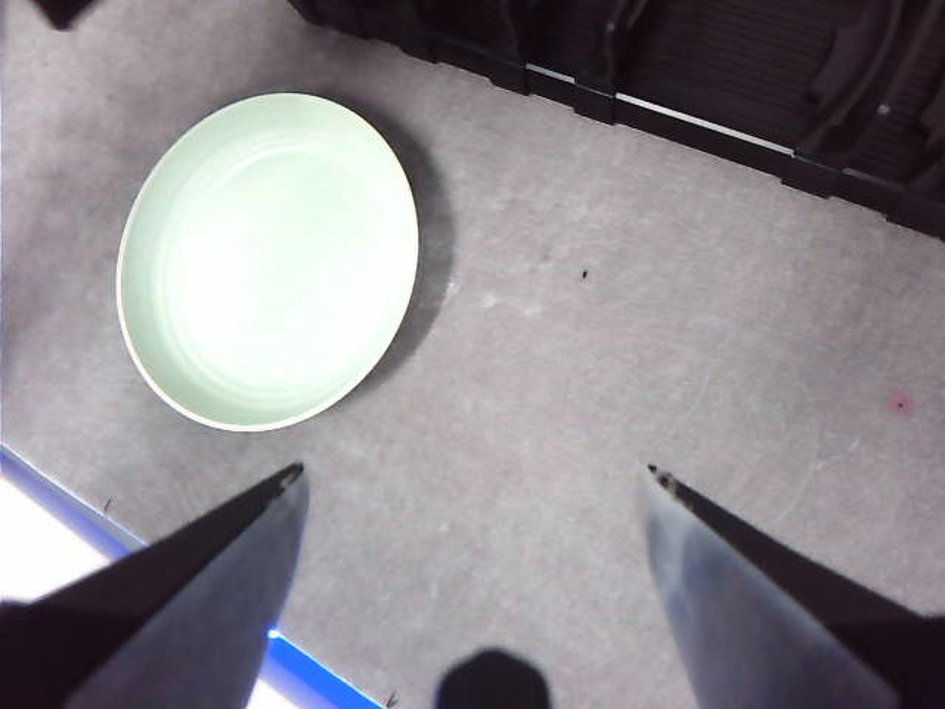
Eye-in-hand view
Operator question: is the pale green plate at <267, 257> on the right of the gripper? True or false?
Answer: false
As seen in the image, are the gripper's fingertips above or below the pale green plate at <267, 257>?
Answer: below
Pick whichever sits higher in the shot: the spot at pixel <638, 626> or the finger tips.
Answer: the finger tips
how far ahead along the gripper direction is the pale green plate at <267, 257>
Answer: about 11.5 in
